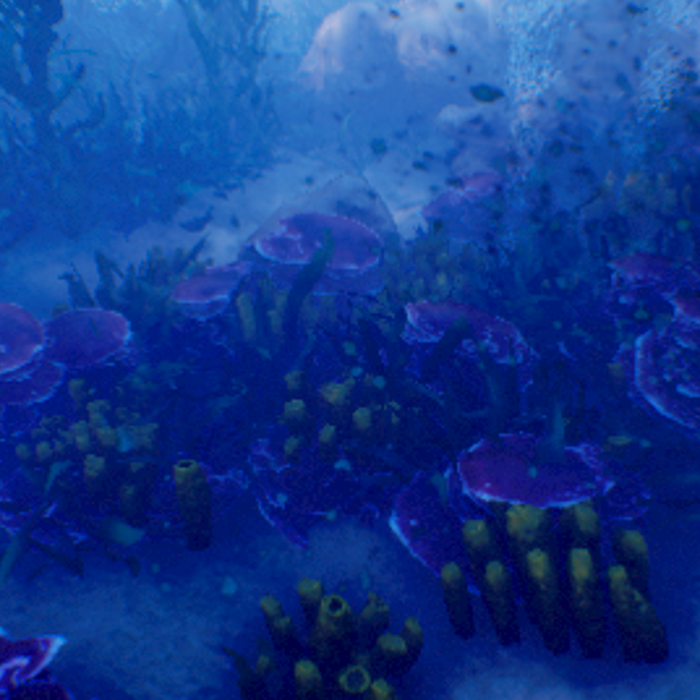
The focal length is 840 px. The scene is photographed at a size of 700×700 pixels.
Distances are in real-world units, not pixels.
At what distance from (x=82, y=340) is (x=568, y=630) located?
4506 mm

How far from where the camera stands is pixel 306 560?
17.7 ft

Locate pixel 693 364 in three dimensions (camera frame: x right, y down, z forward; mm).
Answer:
(2332, 111, 5505)

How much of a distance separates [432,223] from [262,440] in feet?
16.4

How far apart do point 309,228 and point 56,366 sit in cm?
294

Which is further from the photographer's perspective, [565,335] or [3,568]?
[565,335]

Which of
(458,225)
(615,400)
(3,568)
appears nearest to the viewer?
(3,568)

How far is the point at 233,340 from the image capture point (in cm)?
748

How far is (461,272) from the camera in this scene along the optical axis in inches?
326

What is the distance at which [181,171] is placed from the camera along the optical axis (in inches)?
399

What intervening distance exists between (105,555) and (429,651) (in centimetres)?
209

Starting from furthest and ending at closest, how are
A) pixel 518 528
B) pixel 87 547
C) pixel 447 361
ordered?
pixel 447 361 > pixel 87 547 > pixel 518 528

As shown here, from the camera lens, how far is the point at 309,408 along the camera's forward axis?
6558mm

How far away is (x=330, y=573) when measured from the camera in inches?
209

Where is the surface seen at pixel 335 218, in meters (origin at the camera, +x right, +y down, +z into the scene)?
(-0.12, -1.33, 8.78)

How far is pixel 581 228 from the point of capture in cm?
971

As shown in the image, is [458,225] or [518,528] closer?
[518,528]

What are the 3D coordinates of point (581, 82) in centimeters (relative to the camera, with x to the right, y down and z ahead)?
(381, -432, 1369)

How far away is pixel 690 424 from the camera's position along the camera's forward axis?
5501mm

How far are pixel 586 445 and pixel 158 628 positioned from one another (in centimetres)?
290

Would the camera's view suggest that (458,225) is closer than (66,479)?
No

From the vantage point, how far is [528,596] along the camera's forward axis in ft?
14.6

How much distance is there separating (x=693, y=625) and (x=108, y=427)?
386 centimetres
